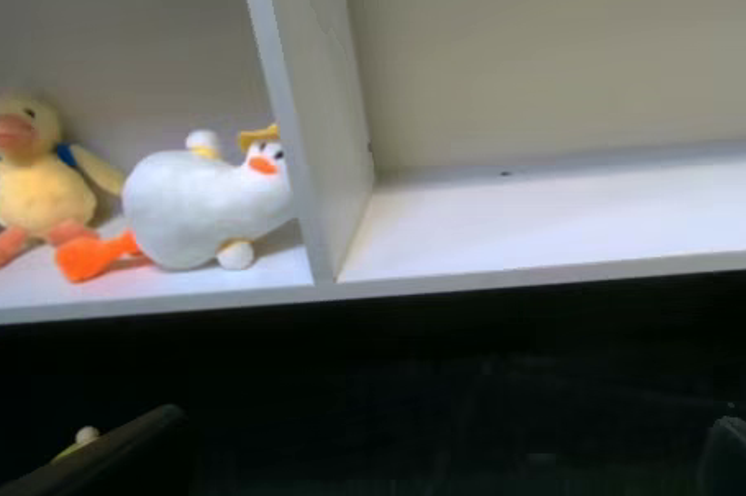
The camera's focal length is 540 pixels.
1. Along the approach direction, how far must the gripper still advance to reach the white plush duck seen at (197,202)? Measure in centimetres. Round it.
It's 23cm.
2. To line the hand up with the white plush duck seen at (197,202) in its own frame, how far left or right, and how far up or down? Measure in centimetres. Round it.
To center the white plush duck seen at (197,202) on the tool axis, the gripper moves 16cm to the left and 5cm down.
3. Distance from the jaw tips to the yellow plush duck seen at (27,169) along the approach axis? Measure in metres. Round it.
Something like 0.30m.
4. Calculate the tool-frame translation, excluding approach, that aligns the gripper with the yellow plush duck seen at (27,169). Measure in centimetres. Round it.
Move the gripper 32cm to the left and 6cm down.
